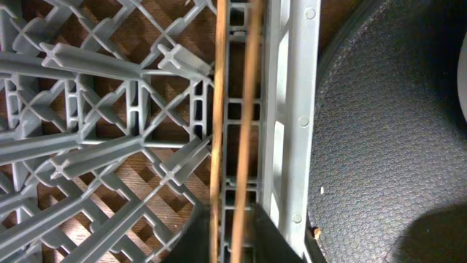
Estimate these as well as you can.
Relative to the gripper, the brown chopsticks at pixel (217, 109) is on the left.
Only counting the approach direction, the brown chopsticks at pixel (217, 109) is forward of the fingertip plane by 88 millimeters.
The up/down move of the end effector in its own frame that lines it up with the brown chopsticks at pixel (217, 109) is 12 millimeters up.
